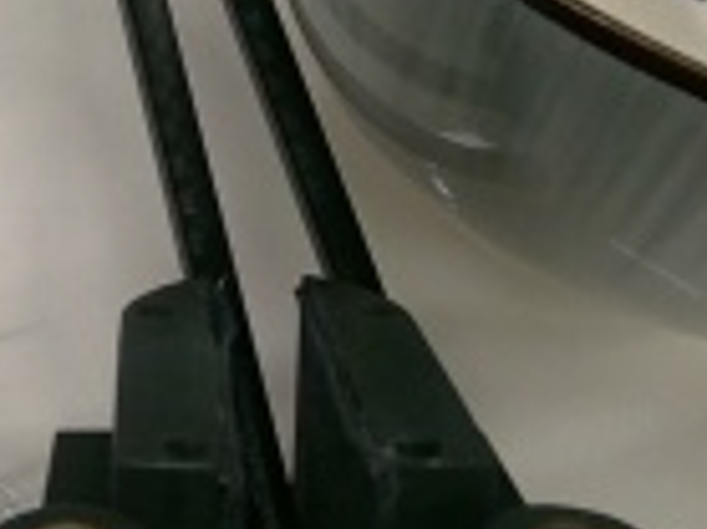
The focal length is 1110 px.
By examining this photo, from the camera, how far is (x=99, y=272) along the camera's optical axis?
0.468 ft

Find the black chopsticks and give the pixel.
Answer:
(185, 180)

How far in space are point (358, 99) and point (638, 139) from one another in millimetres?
33

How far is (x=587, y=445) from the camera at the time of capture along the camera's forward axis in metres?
0.14

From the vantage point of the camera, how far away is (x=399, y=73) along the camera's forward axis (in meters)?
0.10

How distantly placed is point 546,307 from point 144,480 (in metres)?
0.09

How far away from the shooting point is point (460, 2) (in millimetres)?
90

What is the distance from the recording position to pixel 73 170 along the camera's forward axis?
0.15m

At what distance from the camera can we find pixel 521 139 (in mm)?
97

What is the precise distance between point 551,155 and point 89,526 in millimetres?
50

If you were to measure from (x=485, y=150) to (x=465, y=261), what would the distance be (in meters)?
0.05

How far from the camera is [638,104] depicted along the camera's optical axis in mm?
87

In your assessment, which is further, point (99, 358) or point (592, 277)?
point (99, 358)

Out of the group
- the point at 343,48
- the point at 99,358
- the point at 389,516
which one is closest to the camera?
the point at 389,516

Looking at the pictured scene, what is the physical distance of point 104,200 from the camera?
14.8 cm

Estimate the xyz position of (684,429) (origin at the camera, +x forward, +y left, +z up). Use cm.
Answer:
(14.3, -3.9, -2.0)

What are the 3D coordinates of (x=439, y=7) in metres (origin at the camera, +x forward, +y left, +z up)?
(0.092, -0.006, 0.020)

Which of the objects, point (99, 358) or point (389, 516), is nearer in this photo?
point (389, 516)
